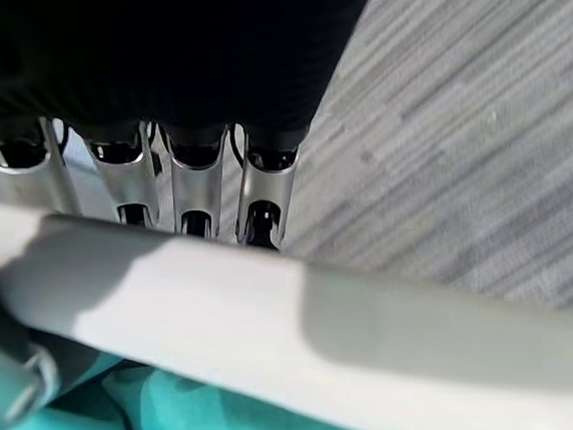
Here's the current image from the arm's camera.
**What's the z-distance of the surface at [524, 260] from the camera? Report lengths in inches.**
23 in

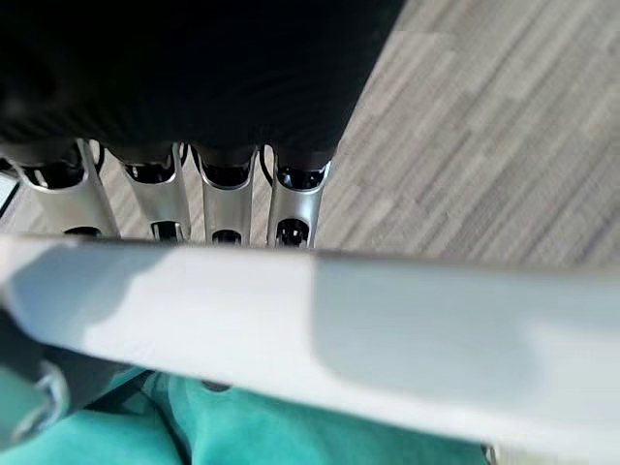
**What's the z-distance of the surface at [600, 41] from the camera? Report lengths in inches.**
21 in

